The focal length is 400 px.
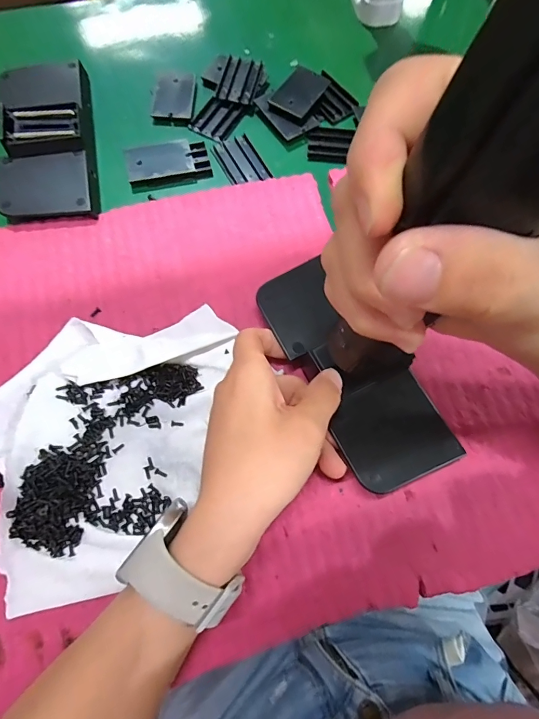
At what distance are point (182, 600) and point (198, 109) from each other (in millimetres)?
382

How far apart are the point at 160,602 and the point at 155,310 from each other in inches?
7.41

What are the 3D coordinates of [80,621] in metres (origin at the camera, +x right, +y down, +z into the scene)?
(-0.109, 0.151, 0.233)

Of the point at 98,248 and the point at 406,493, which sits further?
the point at 98,248

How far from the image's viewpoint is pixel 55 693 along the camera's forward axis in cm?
19.6

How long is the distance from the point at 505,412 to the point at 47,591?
31.4 centimetres

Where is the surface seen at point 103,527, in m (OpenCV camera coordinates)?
(-0.101, 0.102, 0.245)

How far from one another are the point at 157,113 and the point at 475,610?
60.6 centimetres

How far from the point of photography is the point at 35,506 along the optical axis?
9.49 inches

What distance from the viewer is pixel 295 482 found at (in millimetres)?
197

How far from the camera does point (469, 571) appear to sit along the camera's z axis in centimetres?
24.7

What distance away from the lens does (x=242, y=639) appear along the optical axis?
0.747 ft

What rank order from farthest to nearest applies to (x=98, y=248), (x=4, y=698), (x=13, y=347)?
(x=98, y=248), (x=13, y=347), (x=4, y=698)

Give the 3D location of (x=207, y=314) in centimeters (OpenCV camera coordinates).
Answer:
(-4.5, -3.3, 29.5)

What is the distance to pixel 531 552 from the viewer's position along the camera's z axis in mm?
251

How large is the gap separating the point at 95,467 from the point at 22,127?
276 mm

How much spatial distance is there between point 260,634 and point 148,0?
22.56 inches

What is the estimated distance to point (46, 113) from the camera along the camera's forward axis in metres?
0.329

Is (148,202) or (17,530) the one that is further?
(148,202)

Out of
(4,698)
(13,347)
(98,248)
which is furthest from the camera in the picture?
(98,248)

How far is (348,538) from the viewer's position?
0.825 ft

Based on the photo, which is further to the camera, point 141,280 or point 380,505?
point 141,280

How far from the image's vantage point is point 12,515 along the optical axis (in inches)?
9.47
